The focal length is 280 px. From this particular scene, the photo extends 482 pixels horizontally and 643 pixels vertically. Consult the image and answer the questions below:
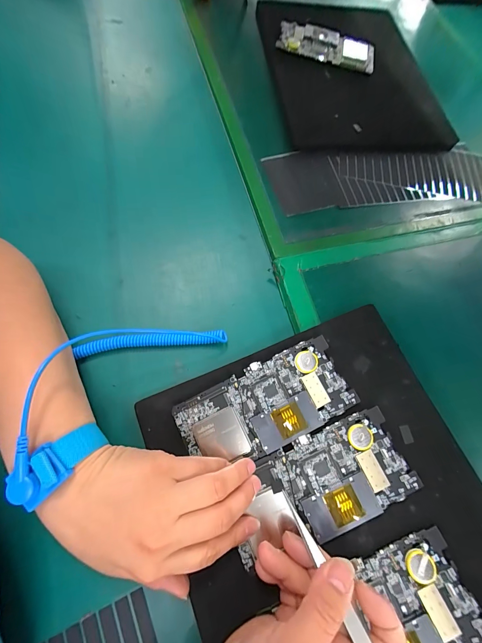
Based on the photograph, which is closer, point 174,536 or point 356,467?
point 174,536

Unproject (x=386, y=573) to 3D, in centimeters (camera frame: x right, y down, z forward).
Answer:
(11.1, 19.3, 21.1)

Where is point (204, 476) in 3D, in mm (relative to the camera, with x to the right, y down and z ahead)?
(-27, 112, 198)

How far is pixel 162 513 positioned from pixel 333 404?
6.29 inches

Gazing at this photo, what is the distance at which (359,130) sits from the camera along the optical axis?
1.208ft

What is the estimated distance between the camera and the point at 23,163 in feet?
2.101

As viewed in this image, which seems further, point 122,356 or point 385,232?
point 385,232

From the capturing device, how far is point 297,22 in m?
0.408

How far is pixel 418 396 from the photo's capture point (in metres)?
0.250

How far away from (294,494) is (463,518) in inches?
5.22

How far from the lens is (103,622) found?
21.0 cm

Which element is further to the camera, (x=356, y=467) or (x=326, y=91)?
(x=326, y=91)

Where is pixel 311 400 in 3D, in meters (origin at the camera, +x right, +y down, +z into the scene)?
(0.064, 0.071, 0.250)

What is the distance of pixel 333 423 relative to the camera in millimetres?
243

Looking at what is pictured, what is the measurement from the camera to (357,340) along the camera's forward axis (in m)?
0.268

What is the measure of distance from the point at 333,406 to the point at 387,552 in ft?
0.371

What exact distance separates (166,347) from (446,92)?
0.998m

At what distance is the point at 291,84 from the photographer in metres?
0.415

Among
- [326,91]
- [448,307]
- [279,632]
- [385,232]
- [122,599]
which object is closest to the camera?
[279,632]

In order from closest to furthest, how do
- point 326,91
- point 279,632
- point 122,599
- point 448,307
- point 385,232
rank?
point 279,632, point 122,599, point 385,232, point 326,91, point 448,307

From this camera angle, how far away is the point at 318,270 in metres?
0.310

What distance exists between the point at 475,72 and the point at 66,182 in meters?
1.038

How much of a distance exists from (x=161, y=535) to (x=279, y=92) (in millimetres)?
559
